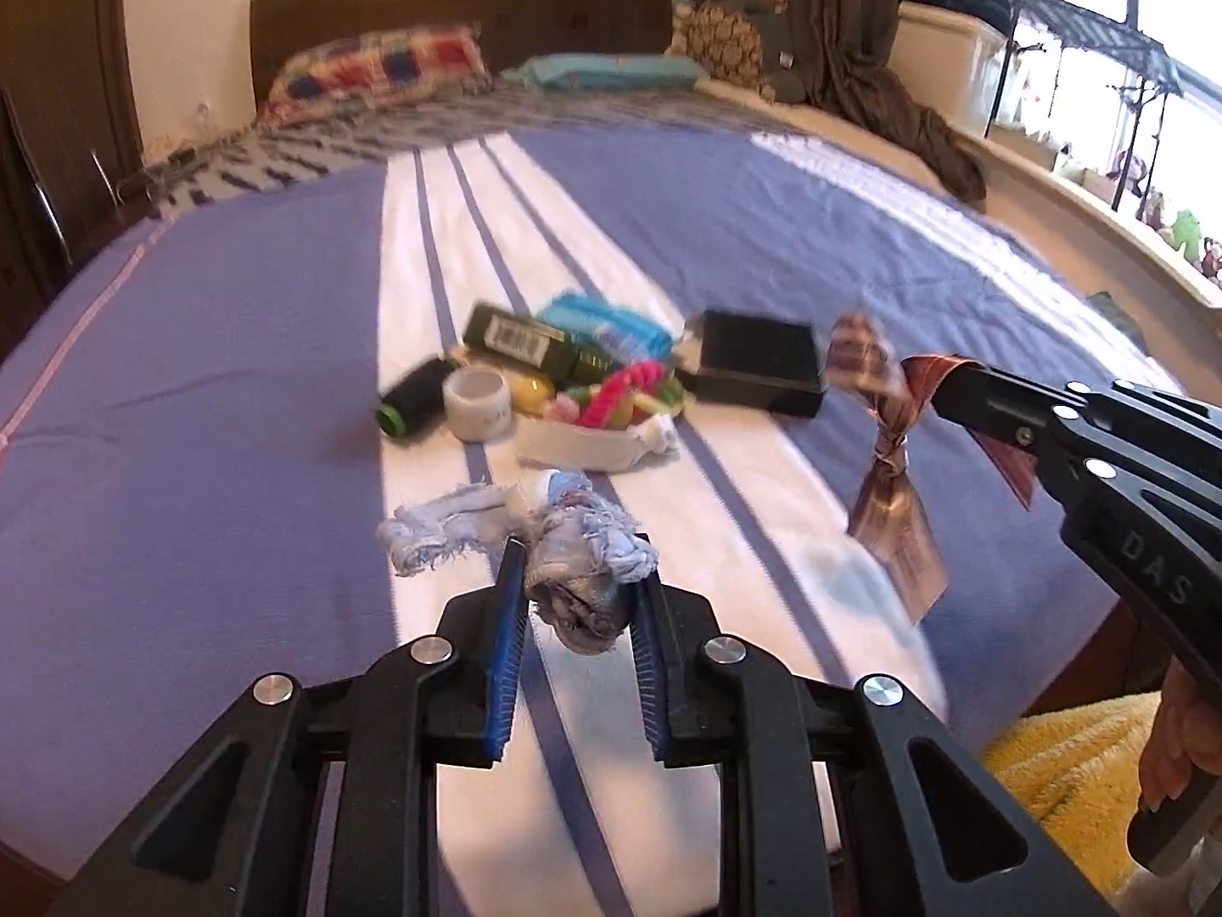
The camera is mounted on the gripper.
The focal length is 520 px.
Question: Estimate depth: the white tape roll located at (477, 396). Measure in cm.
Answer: It's 26.3 cm away.

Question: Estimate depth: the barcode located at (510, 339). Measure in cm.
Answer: It's 27.2 cm away.

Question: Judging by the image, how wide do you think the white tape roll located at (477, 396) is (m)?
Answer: Somewhere near 0.032 m.

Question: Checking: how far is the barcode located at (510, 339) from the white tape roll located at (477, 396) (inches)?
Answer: Approximately 1.4 in.

